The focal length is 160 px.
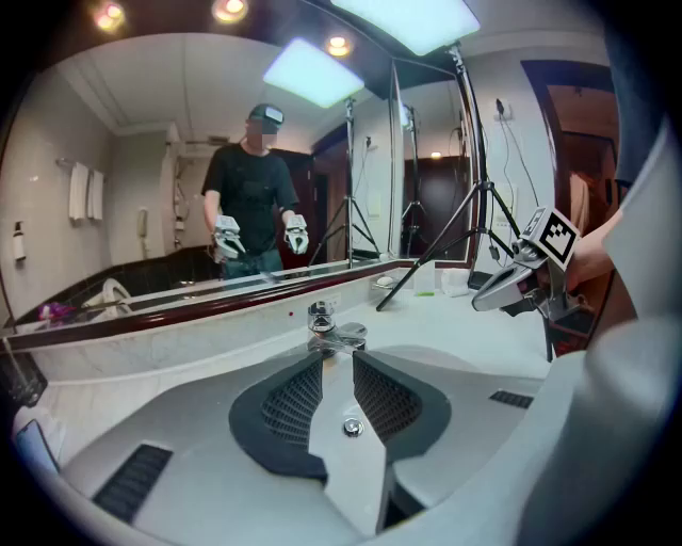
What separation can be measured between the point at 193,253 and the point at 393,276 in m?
2.154

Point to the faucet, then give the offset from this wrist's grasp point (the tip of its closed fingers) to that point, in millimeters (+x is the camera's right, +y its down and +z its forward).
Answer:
(333, 333), offset (-16, 66, 188)

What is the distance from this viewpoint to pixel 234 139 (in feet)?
4.284

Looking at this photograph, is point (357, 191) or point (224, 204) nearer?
point (224, 204)

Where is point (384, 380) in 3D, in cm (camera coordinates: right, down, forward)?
(2.5, 5.9, 7.5)

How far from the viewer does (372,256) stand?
1.029 m

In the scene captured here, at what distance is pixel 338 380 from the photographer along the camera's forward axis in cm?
27.3

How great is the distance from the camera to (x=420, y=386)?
61 mm

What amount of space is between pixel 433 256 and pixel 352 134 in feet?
2.521

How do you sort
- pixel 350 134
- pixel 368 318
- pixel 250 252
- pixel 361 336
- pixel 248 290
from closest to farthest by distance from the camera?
1. pixel 248 290
2. pixel 361 336
3. pixel 368 318
4. pixel 350 134
5. pixel 250 252

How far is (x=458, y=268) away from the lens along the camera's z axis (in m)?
0.626

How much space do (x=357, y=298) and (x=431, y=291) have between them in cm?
33.6

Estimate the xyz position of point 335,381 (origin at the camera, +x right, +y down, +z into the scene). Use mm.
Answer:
(-4, 209, 271)

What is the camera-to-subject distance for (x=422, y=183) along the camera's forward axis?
0.775 m

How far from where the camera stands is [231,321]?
294mm

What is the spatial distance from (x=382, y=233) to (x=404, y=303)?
0.575 metres

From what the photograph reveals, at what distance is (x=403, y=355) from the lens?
35.0 cm

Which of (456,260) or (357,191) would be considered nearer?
(456,260)
